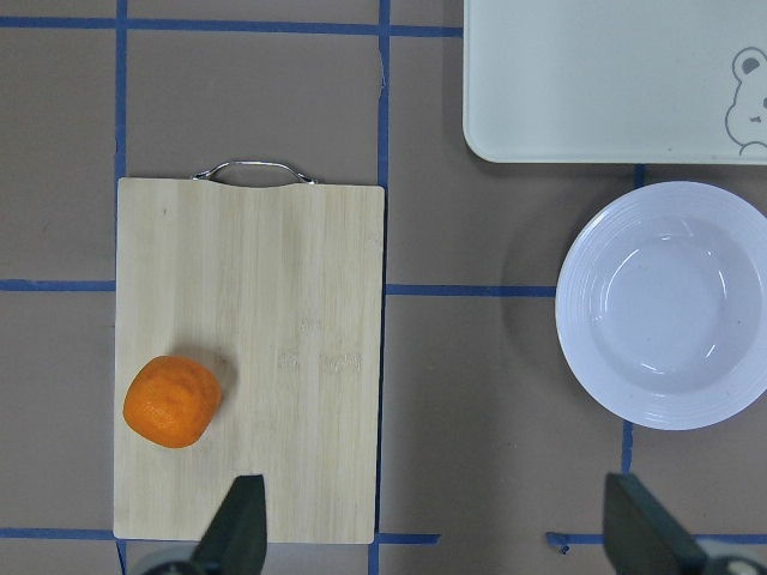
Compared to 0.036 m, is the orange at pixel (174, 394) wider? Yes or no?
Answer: Yes.
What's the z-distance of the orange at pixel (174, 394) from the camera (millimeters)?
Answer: ~447 mm.
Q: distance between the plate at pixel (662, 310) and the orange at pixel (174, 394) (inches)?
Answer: ~17.4 in.
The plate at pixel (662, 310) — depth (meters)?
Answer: ~0.523 m.
